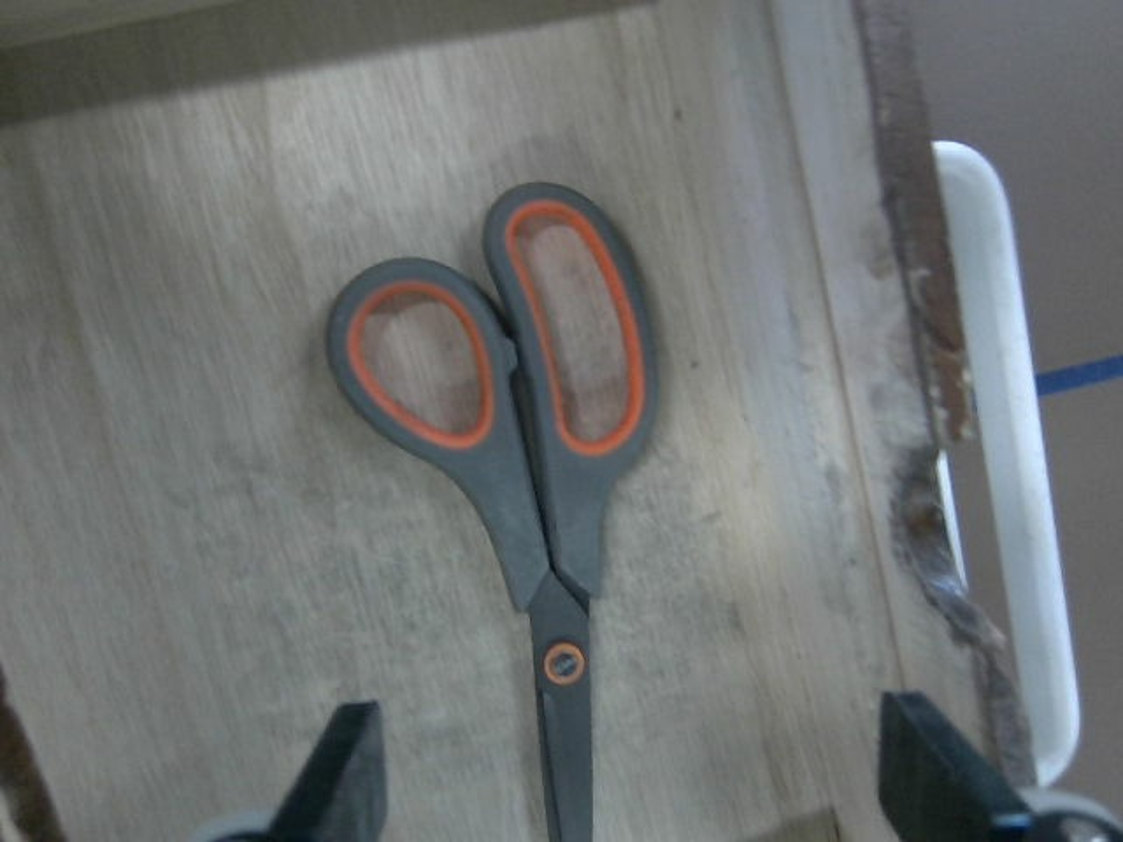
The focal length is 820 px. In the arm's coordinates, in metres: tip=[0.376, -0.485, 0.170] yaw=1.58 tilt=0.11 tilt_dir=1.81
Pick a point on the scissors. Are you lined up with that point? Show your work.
Scissors: at (565, 746)
Where the gripper would land: (594, 637)
Error right in the picture: about -0.008 m
Error up in the picture: about -0.029 m
Picture right, in the arm's axes = (cos(yaw), sin(yaw)) = (cos(1.58), sin(1.58)) = (-0.009, 1.000)
Picture up, in the arm's axes = (-sin(yaw), cos(yaw)) = (-1.000, -0.009)
Move = error right * picture right + error up * picture up = -0.008 * (-0.009, 1.000) + (-0.029) * (-1.000, -0.009) = (0.029, -0.008) m
Target = tip + move = (0.376, -0.485) + (0.029, -0.008) = (0.405, -0.493) m
Distance to move = sqrt(0.029^2 + (-0.008)^2) = 0.030 m
Lined up (within 0.02 m)? 0.030 >= 0.02, so no
